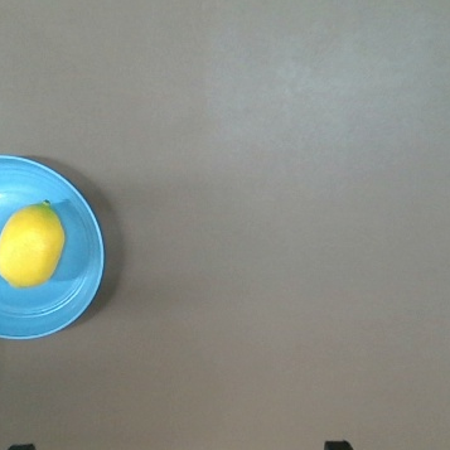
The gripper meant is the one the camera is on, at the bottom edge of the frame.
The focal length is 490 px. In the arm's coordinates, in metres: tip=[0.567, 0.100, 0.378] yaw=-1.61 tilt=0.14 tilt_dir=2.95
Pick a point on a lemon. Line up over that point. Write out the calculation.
Lemon: pixel (33, 237)
Spot straight below the gripper: (208, 238)
Error right in the image ≈ -0.164 m
Error up in the image ≈ 0.017 m
Image right, in the arm's axes = (cos(yaw), sin(yaw)) = (cos(-1.61), sin(-1.61)) = (-0.039, -0.999)
Image up, in the arm's axes = (-sin(yaw), cos(yaw)) = (0.999, -0.039)
Move = error right × image right + error up × image up = -0.164 × (-0.039, -0.999) + 0.017 × (0.999, -0.039) = (0.023, 0.163) m
Goal = tip + move = (0.567, 0.100) + (0.023, 0.163) = (0.590, 0.263) m
Distance to move = √(0.023² + 0.163²) = 0.165 m
Already lined up (within 0.02 m)? 0.165 ≥ 0.02, so no
